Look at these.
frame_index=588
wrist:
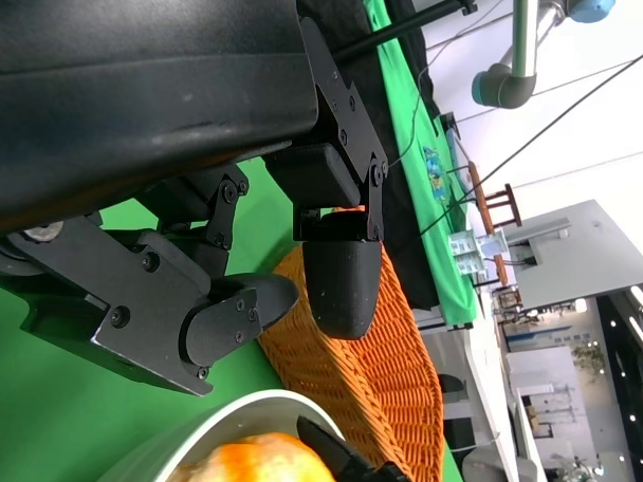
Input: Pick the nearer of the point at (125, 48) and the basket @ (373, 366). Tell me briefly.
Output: I'd say the point at (125, 48).
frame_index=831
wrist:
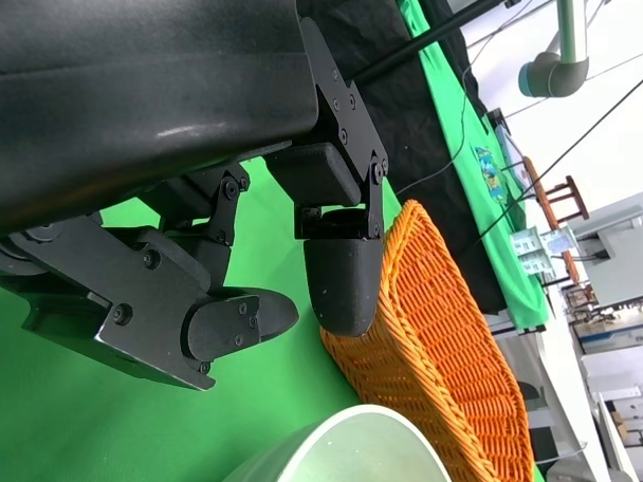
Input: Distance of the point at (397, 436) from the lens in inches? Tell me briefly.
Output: Maybe 8.8 in.
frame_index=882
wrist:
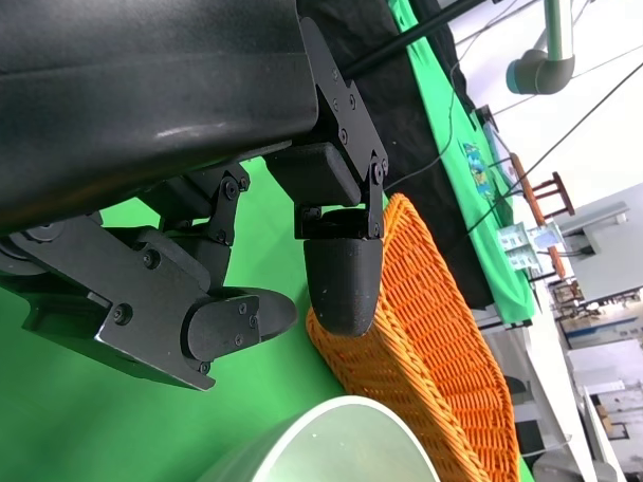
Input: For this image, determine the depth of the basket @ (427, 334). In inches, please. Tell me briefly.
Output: It's 18.4 in away.
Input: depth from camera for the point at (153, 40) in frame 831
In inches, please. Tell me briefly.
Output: It's 2.3 in away.
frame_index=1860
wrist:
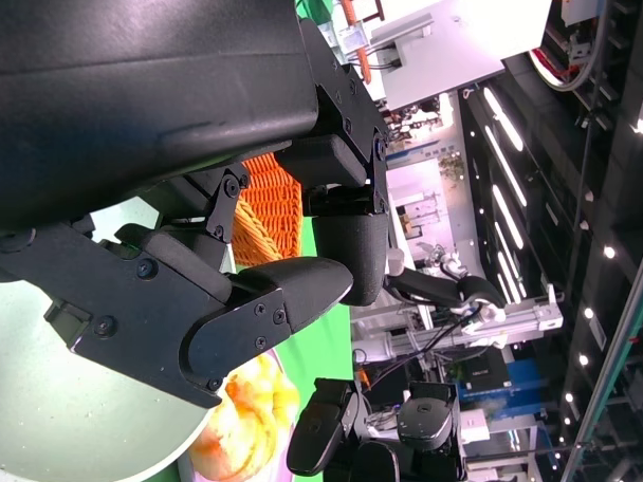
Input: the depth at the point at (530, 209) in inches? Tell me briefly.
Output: Roughly 219.7 in from the viewpoint.
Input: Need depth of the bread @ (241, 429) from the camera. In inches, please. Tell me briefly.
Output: Its depth is about 12.3 in.
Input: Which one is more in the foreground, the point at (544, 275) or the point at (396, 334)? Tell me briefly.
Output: The point at (396, 334) is the nearer one.
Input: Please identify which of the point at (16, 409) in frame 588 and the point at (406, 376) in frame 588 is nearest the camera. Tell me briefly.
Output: That would be the point at (16, 409) in frame 588.
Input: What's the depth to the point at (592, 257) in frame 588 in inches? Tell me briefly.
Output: Depth: 48.3 in.
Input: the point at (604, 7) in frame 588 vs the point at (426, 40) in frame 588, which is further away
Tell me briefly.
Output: The point at (426, 40) in frame 588 is further.
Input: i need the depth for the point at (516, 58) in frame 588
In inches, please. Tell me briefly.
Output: 48.3 in, roughly.
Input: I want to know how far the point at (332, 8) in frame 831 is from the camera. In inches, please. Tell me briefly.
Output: 31.2 in, roughly.
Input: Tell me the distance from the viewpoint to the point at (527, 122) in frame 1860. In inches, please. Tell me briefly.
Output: Maybe 208.6 in.
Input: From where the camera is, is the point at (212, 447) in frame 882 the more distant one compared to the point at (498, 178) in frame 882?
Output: no
